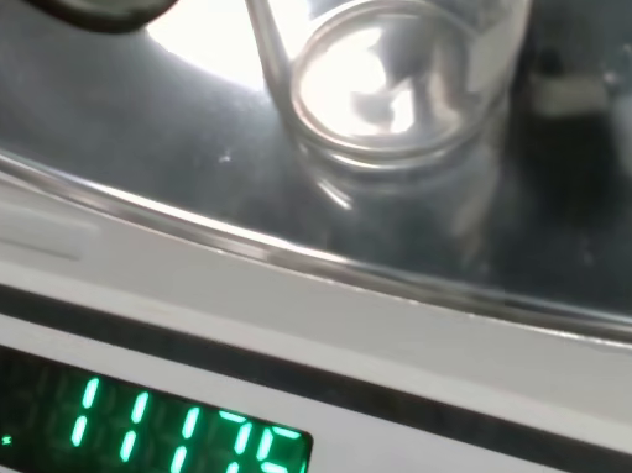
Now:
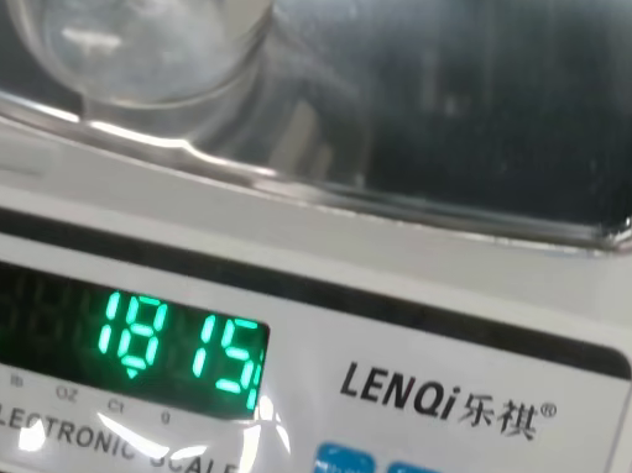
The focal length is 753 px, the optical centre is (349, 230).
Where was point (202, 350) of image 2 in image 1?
[234, 463]
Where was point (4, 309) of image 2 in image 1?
[22, 407]
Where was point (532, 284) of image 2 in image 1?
[621, 399]
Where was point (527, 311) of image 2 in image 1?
[616, 431]
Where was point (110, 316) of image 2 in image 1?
[136, 420]
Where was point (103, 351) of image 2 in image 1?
[124, 460]
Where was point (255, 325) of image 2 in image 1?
[297, 435]
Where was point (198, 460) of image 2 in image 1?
out of view
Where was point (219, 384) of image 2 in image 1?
out of view
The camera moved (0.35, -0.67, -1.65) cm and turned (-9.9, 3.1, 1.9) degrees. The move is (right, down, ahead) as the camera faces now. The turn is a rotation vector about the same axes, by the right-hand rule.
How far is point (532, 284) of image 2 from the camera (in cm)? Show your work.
Match in image 1: (621, 399)
Lens distortion: small
Without the rotation = (621, 399) rotated by (9.9, -3.1, -1.9) degrees = (573, 256)
Parallax in x = 573 - 532 = 41 px
Pixels from centre = 573 - 349 = 224 px
Depth = (focal length * move right - pixels from centre * move ahead) / parallax = (753 * 0.35 - 224 * (-1.65)) / 41 = (263.55 - (-369.6)) / 41 = 633.15 / 41 = 15.4 cm
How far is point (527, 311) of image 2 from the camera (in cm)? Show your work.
Match in image 1: (616, 431)
Lens distortion: small
Without the rotation = (616, 431) rotated by (9.9, -3.1, -1.9) degrees = (568, 286)
Parallax in x = 568 - 527 = 41 px
Pixels from centre = 568 - 349 = 219 px
Depth = (focal length * move right - pixels from centre * move ahead) / parallax = (753 * 0.35 - 219 * (-1.65)) / 41 = (263.55 - (-361.35)) / 41 = 624.9 / 41 = 15.2 cm
